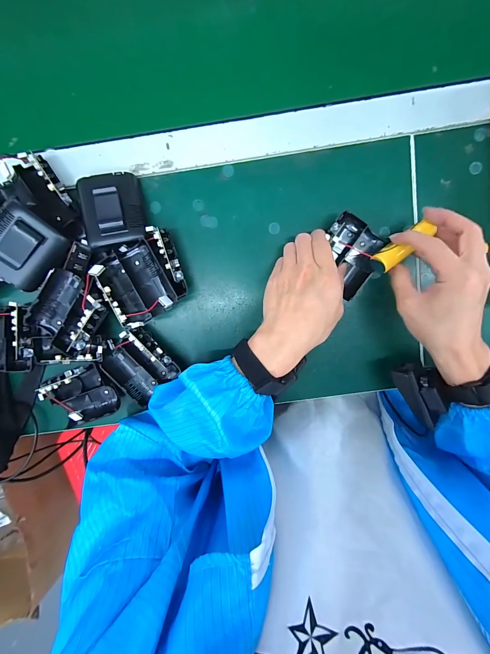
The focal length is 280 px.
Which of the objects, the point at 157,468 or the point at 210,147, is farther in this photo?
the point at 210,147

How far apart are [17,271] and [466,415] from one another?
482 mm

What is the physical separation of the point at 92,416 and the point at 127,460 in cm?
10.2

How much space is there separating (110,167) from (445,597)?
47.4 centimetres

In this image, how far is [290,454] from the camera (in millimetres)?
288

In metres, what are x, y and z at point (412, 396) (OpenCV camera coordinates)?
(0.180, 0.075, 0.301)

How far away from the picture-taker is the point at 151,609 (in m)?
0.176

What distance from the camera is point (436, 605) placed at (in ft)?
0.557

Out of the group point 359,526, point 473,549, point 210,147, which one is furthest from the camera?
point 210,147

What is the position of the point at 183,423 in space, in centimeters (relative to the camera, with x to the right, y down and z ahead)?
(-6.1, 9.7, 27.9)

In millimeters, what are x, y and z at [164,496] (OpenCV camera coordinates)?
(-69, 146, 243)

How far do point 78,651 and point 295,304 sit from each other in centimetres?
28.4

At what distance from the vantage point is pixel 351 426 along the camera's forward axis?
1.098 ft

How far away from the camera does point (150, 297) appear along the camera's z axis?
30.6 cm

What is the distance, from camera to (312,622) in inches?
6.32

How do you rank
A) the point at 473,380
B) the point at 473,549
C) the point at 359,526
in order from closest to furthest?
the point at 473,549 → the point at 359,526 → the point at 473,380

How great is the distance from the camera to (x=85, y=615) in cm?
18.0

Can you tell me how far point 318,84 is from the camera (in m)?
0.683

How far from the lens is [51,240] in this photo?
11.76 inches

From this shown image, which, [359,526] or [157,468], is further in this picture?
[157,468]

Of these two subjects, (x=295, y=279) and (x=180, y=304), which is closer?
(x=295, y=279)

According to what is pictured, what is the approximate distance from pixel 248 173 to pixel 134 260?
165mm

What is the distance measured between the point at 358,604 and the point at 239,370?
185 mm
